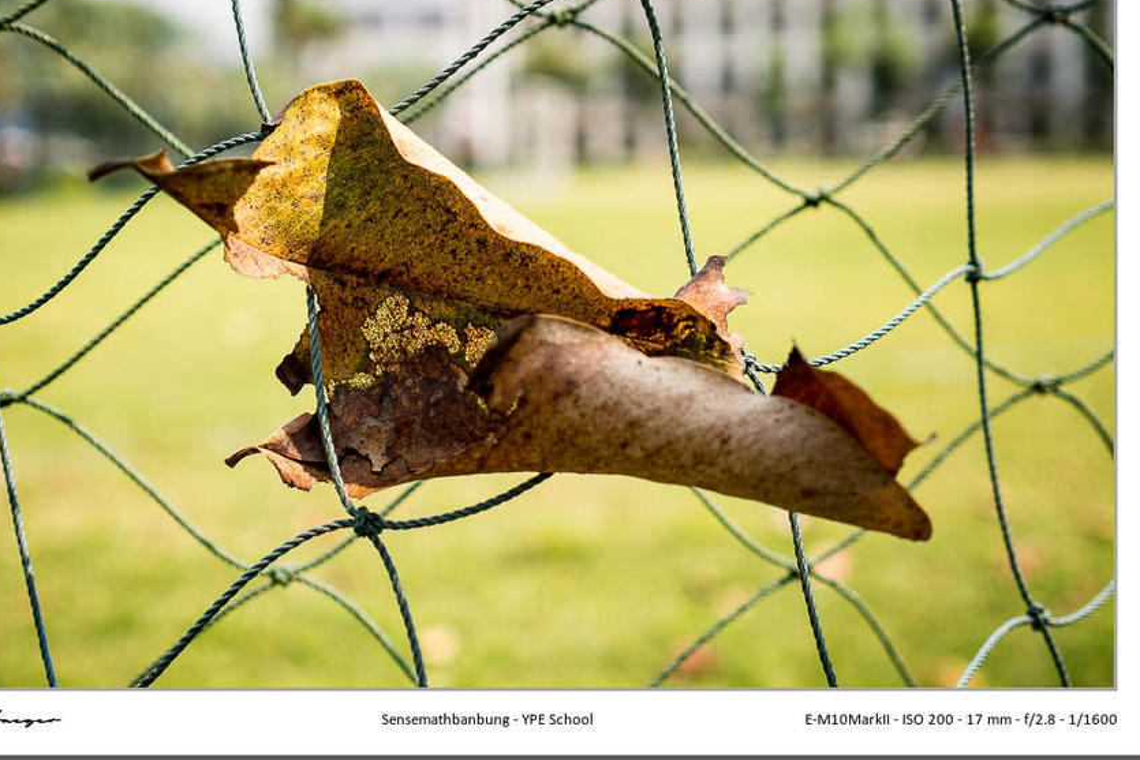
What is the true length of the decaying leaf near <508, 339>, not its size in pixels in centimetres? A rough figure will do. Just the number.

20

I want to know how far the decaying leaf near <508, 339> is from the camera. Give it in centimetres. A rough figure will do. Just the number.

29

